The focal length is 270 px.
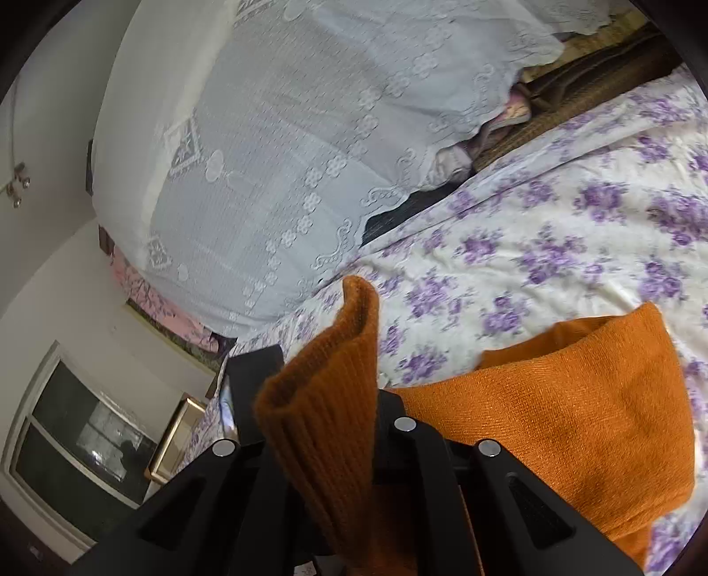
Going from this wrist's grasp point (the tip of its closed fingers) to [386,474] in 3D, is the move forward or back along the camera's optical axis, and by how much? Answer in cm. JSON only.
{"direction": "back", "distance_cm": 6.3}

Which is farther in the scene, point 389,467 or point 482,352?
point 482,352

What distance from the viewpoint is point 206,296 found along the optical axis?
912mm

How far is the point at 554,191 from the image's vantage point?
21.8cm

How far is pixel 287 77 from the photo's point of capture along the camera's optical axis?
396mm

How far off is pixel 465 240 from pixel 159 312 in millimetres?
1744

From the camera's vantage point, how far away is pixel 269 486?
2.04 inches

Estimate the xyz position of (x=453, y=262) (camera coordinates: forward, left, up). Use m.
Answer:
(0.326, -0.121, 0.049)

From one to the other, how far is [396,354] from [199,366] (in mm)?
1740

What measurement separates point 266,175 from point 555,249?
23.48 inches

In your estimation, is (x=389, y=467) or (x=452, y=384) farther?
(x=452, y=384)

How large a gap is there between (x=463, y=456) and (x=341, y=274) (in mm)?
573

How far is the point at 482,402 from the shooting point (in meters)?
0.120

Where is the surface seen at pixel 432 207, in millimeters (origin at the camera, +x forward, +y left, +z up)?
(389, -117, 144)

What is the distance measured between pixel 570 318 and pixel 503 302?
0.077 metres

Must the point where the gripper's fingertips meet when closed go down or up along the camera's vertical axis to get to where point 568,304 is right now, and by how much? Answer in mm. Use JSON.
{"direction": "up", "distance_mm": 35}

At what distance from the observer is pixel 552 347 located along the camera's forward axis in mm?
161

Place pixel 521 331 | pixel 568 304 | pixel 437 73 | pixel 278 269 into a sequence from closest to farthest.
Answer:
pixel 568 304, pixel 521 331, pixel 437 73, pixel 278 269

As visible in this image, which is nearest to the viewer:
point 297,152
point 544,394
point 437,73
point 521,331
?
point 544,394

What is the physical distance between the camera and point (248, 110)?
0.458 m

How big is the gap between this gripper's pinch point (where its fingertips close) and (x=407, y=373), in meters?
0.180

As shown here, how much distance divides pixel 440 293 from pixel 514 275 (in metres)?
0.103

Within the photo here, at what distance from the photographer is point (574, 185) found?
7.69 inches

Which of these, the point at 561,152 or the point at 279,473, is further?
the point at 561,152

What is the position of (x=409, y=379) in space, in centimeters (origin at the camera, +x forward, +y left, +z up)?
(28.7, -5.8, -8.5)

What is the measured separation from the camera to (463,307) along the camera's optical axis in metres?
0.283

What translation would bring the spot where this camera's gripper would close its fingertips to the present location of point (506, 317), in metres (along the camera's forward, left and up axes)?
(0.100, -0.140, 0.022)
